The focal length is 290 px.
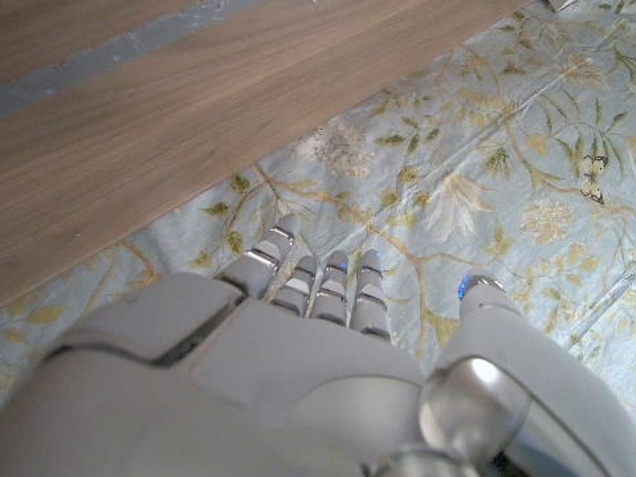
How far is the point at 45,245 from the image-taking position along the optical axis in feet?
1.157

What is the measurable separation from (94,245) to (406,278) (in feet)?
1.395

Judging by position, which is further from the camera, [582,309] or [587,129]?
[587,129]

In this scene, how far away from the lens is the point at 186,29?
232 mm

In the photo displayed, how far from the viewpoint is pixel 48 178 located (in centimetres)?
27.7

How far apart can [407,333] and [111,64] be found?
431 millimetres

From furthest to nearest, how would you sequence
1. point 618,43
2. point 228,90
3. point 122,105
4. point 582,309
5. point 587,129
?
point 618,43
point 587,129
point 582,309
point 228,90
point 122,105

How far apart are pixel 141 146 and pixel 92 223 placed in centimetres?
12.3

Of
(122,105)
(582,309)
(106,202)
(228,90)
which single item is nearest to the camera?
(122,105)

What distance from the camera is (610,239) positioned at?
1.459 feet

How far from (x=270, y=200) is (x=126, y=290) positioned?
0.752ft

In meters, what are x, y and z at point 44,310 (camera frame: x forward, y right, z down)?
(0.431, -0.354, 0.089)

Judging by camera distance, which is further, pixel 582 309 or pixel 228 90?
pixel 582 309

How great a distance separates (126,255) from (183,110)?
0.802 feet

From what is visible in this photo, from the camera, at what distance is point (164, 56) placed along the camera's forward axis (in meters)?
0.241

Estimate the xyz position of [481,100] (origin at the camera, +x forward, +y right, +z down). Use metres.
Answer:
(0.509, 0.298, -0.232)

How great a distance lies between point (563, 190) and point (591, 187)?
0.053m

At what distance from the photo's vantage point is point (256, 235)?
462 mm

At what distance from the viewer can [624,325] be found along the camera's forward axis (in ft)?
1.437

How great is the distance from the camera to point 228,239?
0.462 m

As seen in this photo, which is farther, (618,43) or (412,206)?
(618,43)

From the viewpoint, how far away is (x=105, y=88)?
23.6 cm

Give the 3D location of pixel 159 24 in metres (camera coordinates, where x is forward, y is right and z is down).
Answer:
(0.218, -0.105, -0.133)
